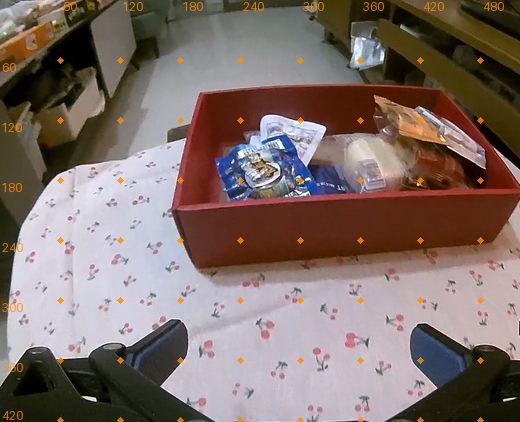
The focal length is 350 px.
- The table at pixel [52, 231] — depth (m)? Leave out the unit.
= 0.321
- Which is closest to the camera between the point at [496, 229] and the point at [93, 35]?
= point at [496, 229]
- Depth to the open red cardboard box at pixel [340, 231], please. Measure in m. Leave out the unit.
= 0.260
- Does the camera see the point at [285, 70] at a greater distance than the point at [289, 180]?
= Yep
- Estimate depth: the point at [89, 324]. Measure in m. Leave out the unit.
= 0.251
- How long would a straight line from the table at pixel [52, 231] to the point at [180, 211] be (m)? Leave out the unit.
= 0.186
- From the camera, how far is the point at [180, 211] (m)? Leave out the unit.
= 0.237
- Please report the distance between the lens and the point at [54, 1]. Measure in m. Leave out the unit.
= 0.884
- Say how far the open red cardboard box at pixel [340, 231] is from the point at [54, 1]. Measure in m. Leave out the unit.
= 1.262
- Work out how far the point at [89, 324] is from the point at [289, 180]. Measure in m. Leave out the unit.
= 0.202
